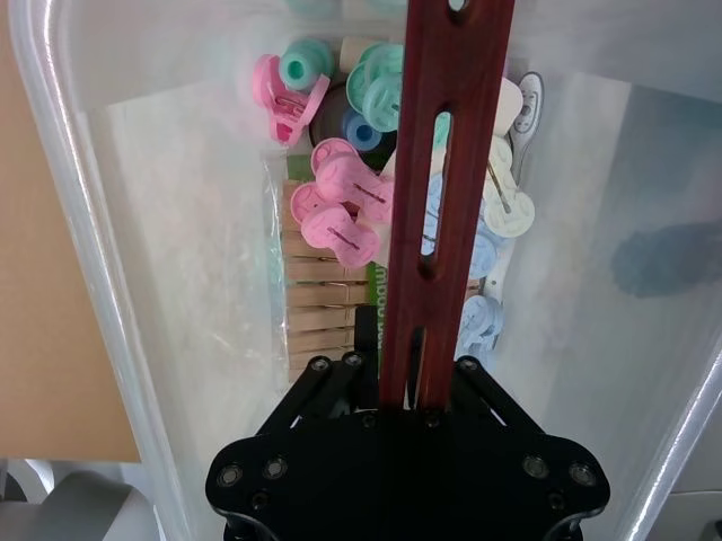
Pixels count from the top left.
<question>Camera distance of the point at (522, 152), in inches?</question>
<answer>9.8 inches.</answer>
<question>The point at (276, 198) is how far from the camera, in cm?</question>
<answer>25.7 centimeters.</answer>
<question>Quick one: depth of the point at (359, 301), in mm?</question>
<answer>276 millimeters.</answer>
